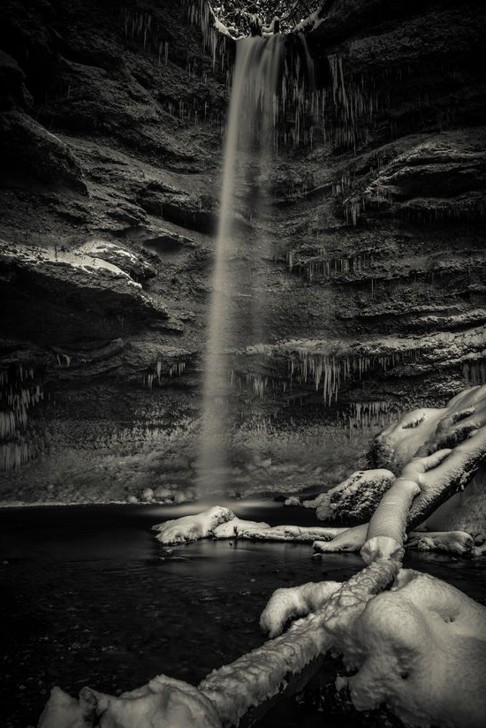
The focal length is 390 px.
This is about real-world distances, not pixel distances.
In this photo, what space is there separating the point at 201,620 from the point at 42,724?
2660 mm

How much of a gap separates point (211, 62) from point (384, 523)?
1759 cm

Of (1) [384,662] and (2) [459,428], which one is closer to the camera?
(1) [384,662]

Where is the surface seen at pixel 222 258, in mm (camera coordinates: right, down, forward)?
(-845, -4281, 16173)

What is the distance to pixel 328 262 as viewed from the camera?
51.6 feet

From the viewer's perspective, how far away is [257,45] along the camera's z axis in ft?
53.0

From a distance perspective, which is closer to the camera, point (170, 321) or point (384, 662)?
point (384, 662)

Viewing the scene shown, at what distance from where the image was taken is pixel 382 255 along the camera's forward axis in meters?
15.1

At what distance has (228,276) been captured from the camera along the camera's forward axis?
53.4 ft

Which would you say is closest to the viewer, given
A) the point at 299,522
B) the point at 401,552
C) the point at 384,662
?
the point at 384,662

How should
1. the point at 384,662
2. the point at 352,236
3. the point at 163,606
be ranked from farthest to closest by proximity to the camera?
the point at 352,236 → the point at 163,606 → the point at 384,662

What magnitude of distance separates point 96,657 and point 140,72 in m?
17.9

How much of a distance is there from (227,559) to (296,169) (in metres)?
15.4

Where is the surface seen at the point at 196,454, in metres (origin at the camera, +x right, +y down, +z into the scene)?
(-1.87, 3.69, 15.51)

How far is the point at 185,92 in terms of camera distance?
15.8 meters

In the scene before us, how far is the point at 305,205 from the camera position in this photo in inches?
656

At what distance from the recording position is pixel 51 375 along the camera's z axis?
13.8 m

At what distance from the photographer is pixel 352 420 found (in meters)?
15.7

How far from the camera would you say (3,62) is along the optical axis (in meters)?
11.0

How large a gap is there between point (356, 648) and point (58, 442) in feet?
46.4

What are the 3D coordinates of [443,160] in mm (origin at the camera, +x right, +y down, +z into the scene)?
(6851, -6929, 13620)

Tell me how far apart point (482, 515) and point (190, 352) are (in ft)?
36.7
